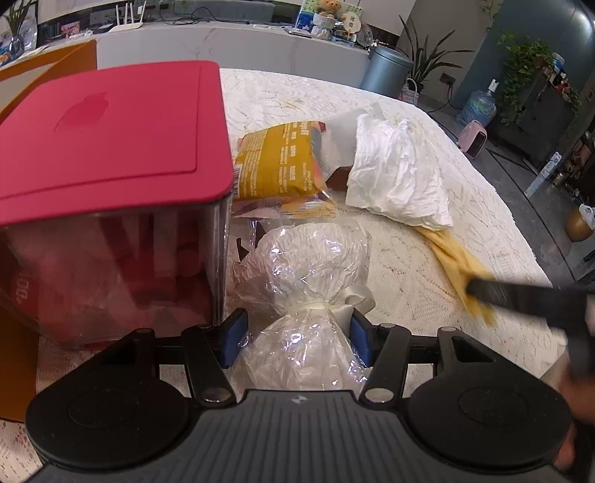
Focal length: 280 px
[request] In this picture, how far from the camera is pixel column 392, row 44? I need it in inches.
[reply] 57.5 in
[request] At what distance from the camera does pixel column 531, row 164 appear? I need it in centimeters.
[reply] 220.0 cm
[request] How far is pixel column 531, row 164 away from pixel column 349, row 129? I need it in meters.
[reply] 3.337 m
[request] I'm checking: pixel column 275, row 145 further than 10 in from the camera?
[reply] No
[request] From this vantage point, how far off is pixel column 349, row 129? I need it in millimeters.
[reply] 247 mm
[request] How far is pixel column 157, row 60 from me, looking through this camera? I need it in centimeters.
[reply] 110.3 cm
